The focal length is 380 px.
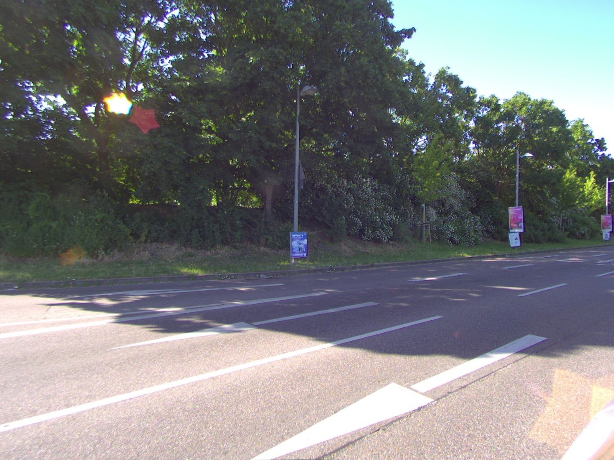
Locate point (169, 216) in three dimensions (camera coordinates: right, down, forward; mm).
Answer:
(-5592, -522, 15402)

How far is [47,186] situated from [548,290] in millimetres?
16165

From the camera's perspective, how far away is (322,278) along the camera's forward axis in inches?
442

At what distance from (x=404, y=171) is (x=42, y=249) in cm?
2213

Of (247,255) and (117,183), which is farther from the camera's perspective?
(117,183)

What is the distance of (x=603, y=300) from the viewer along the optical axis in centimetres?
812

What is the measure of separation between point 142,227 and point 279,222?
281 inches

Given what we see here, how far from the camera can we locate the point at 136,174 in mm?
17243

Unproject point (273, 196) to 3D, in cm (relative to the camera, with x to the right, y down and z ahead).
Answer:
(-163, -158, 1871)

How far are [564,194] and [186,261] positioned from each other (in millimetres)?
36186

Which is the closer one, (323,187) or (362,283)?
(362,283)

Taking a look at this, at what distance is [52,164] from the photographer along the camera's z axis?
599 inches

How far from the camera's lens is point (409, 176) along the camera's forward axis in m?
25.7

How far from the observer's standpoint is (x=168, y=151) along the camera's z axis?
11.9 meters

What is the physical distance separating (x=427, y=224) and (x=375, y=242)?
5.02 metres

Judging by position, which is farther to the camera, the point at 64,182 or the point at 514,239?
the point at 514,239

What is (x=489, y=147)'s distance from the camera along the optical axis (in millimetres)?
34067

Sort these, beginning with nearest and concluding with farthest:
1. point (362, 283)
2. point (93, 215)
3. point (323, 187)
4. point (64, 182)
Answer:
point (362, 283) < point (93, 215) < point (64, 182) < point (323, 187)

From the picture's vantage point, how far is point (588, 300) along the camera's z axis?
802cm

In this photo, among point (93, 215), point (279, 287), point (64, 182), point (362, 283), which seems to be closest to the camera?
point (279, 287)

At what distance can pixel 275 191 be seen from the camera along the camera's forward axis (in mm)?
19634

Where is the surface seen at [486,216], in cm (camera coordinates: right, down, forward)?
(1361, -100, 2907)

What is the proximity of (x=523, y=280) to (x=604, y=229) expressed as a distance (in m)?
40.1
